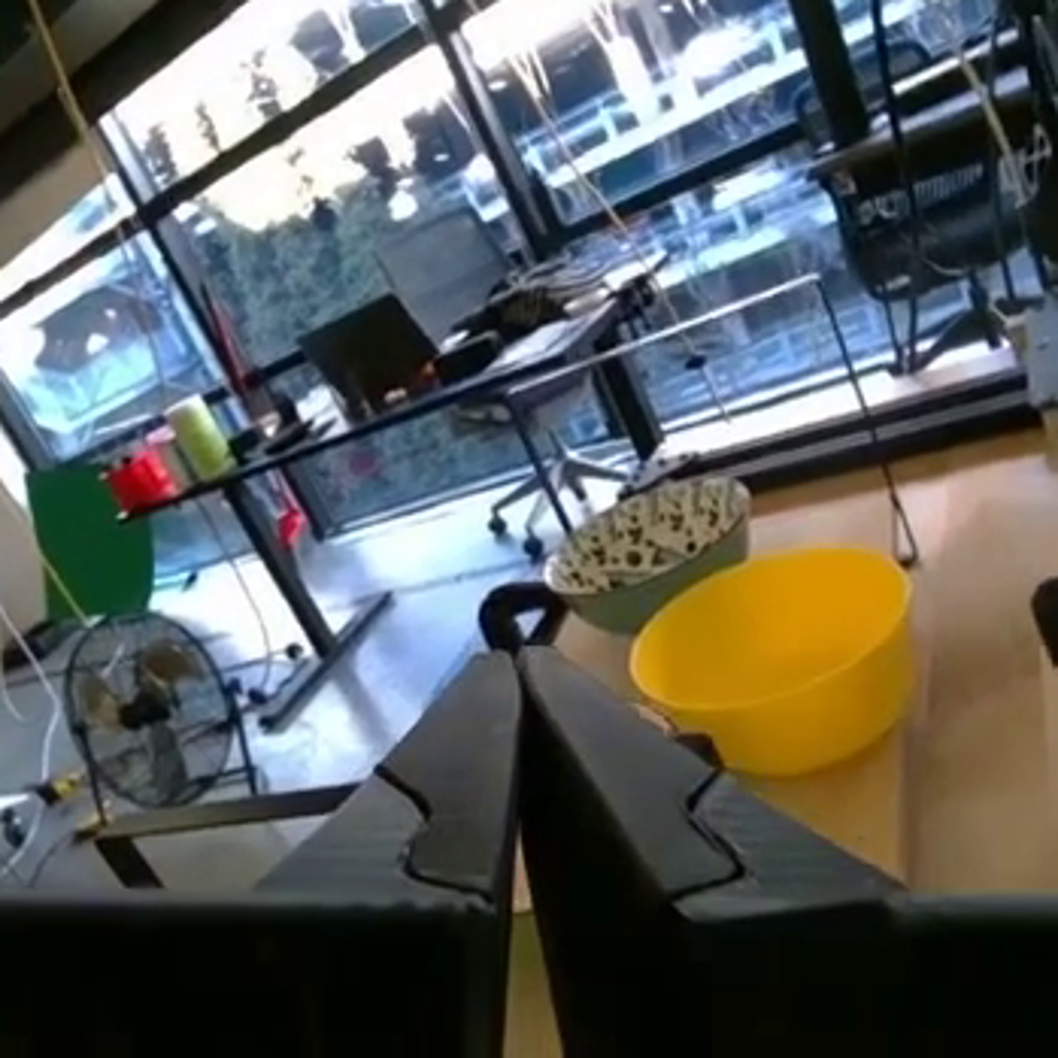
What width must the gripper clear to close on the yellow mini bowl?
11.6 cm.
